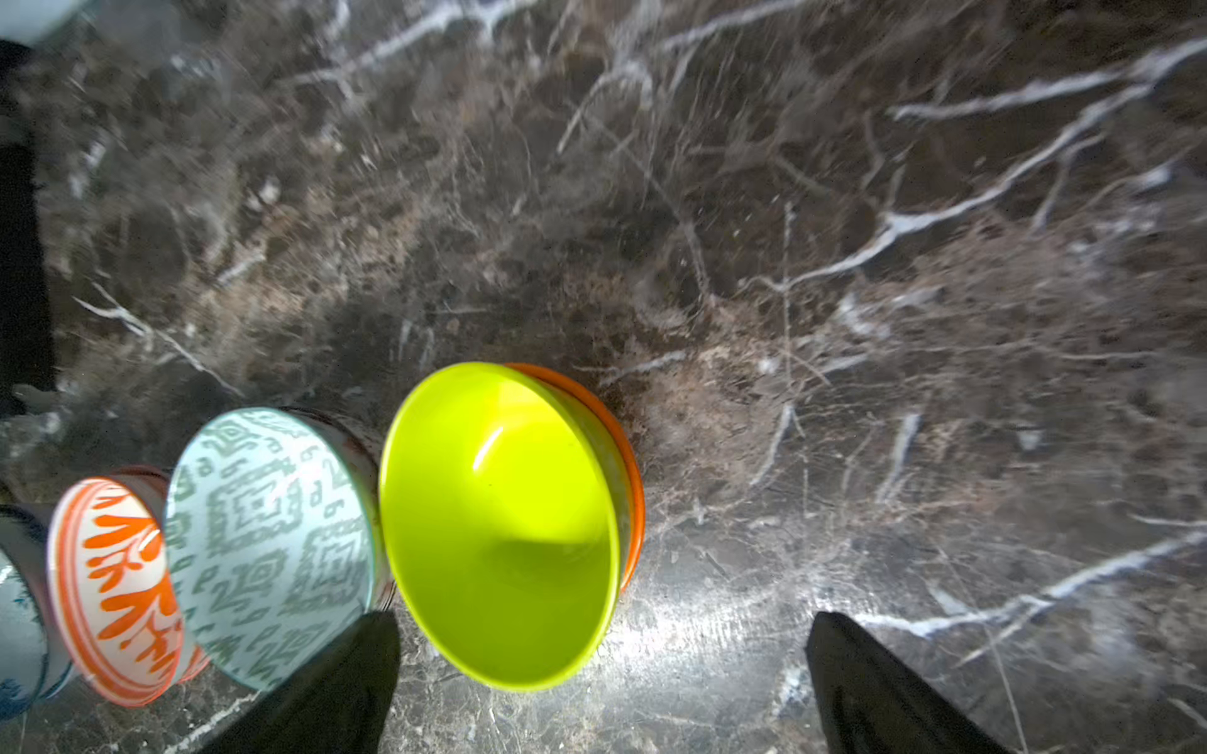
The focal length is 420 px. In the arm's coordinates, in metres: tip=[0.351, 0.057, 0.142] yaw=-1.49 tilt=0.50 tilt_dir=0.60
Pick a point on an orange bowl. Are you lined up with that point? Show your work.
Orange bowl: pixel (635, 509)
Spot straight below the gripper: (666, 481)
Error right in the image: about -0.006 m
Error up in the image: about 0.002 m
Image right, in the arm's axes = (cos(yaw), sin(yaw)) = (cos(-1.49), sin(-1.49)) = (0.081, -0.997)
Image up, in the arm's axes = (-sin(yaw), cos(yaw)) = (0.997, 0.081)
Move = error right * image right + error up * image up = -0.006 * (0.081, -0.997) + 0.002 * (0.997, 0.081) = (0.002, 0.006) m
Goal = tip + move = (0.351, 0.057) + (0.002, 0.006) = (0.353, 0.063) m
Length of the move = sqrt(0.002^2 + 0.006^2) = 0.006 m
Lined up (within 0.02 m)? 0.006 < 0.02, so yes
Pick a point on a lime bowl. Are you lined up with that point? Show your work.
Lime bowl: pixel (502, 521)
Spot straight below the gripper: (666, 481)
Error right in the image: about -0.079 m
Error up in the image: about -0.017 m
Image right, in the arm's axes = (cos(yaw), sin(yaw)) = (cos(-1.49), sin(-1.49)) = (0.081, -0.997)
Image up, in the arm's axes = (-sin(yaw), cos(yaw)) = (0.997, 0.081)
Move = error right * image right + error up * image up = -0.079 * (0.081, -0.997) + (-0.017) * (0.997, 0.081) = (-0.023, 0.077) m
Goal = tip + move = (0.351, 0.057) + (-0.023, 0.077) = (0.328, 0.134) m
Length of the move = sqrt((-0.023)^2 + 0.077^2) = 0.080 m
Lined up (within 0.02 m)? 0.080 >= 0.02, so no
